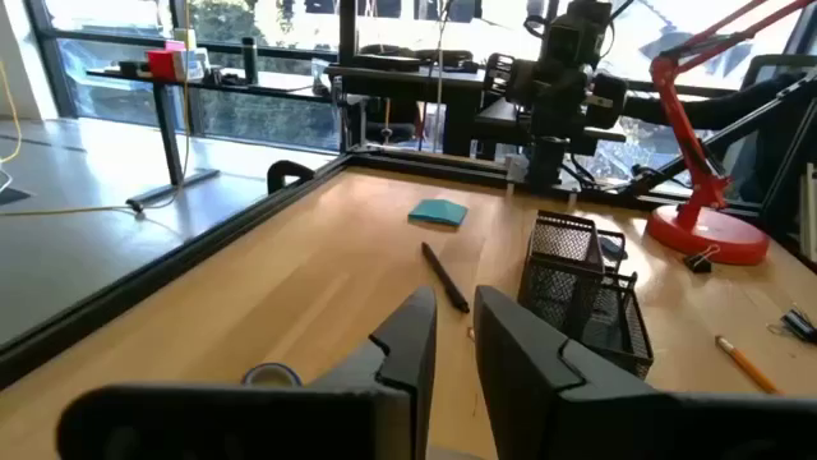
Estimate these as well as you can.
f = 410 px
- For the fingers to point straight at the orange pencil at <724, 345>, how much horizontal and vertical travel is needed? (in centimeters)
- right: 27.6 centimetres / down: 16.9 centimetres
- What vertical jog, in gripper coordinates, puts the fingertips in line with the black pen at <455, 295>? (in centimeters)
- down: 14.7 centimetres
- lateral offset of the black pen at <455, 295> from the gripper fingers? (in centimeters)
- right: 3.2 centimetres
